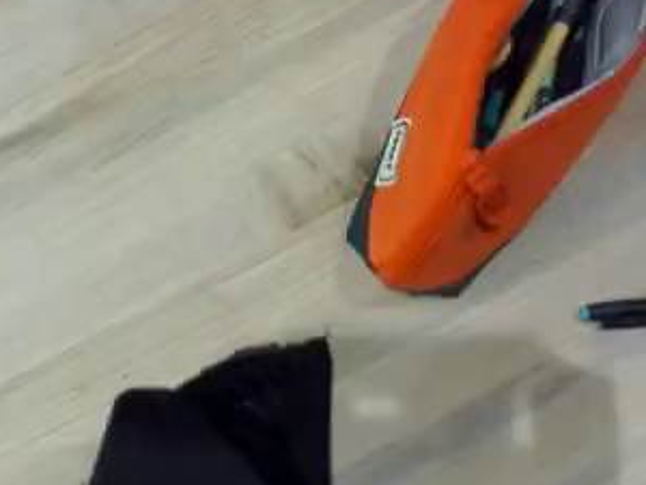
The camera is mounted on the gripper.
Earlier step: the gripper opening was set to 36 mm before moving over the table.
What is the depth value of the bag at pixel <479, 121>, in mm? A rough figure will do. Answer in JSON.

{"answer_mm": 417}

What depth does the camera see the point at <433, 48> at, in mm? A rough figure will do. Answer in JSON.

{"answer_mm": 432}

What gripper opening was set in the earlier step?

The gripper opening was set to 36 mm.

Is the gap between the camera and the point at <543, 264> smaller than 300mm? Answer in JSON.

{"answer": false}

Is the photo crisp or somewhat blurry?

Somewhat blurry

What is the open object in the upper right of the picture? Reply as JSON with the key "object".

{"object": "pencil case"}

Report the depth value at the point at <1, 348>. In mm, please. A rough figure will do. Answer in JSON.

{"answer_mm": 468}

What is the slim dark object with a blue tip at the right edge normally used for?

It is normally used for writing or drawing.

